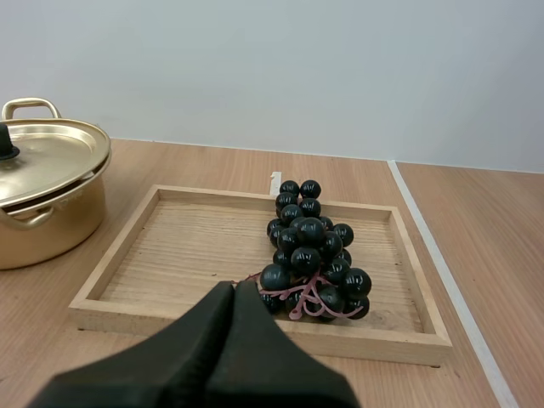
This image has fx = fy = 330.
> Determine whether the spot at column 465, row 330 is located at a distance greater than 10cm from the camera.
yes
